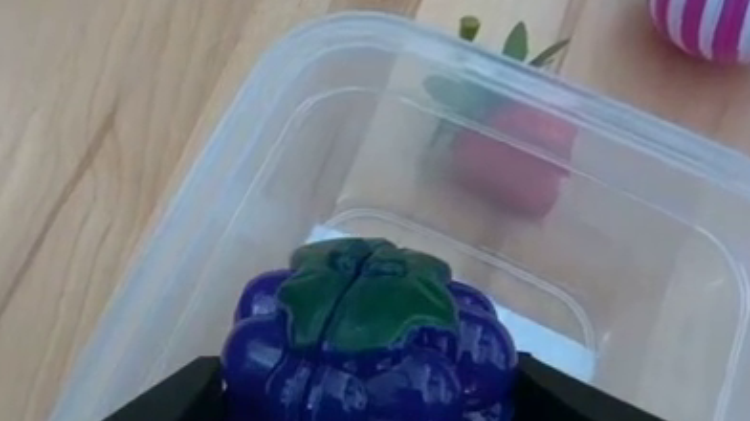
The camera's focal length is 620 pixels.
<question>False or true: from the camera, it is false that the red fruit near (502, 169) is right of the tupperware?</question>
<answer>true</answer>
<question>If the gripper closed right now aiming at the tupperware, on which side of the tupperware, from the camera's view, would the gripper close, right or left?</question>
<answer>left</answer>
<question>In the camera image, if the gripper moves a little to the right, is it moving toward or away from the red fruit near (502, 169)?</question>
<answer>toward</answer>
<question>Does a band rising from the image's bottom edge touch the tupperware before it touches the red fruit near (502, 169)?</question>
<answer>yes</answer>
